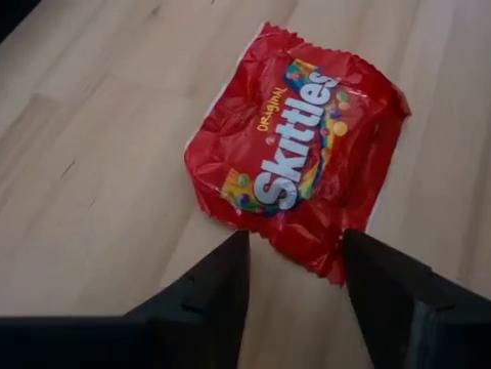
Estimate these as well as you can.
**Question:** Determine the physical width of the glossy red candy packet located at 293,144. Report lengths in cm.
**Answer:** roughly 6.8 centimeters

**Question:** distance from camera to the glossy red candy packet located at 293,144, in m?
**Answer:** roughly 0.109 meters

